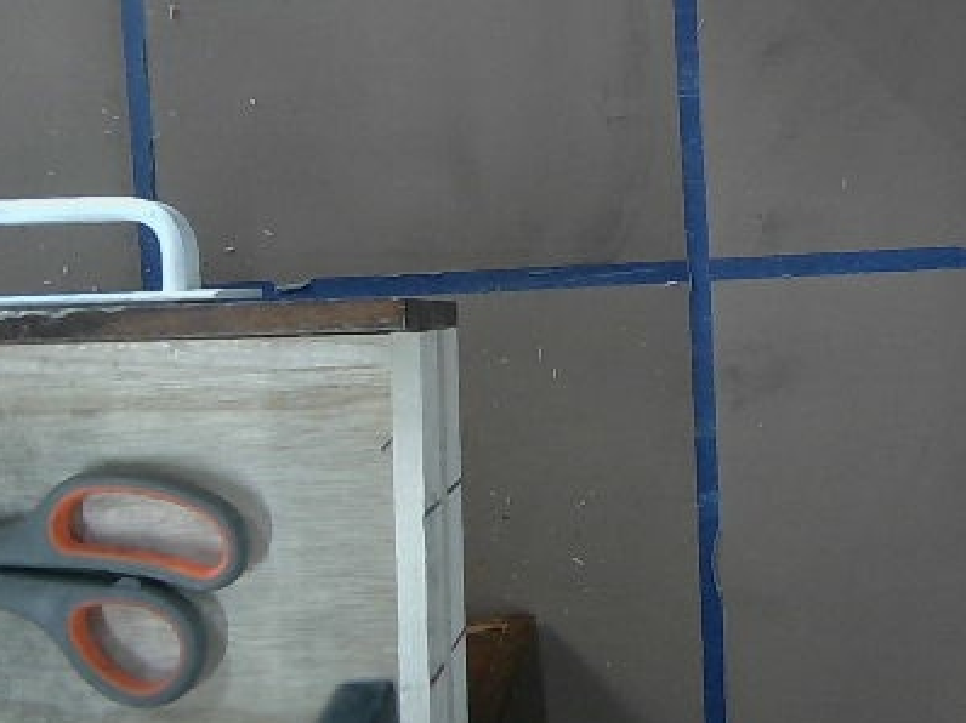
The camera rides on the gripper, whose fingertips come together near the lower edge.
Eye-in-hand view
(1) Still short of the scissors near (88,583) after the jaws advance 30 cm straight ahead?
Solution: no
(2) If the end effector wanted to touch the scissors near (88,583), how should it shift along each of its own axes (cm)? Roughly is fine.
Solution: left 20, then down 6, then forward 21
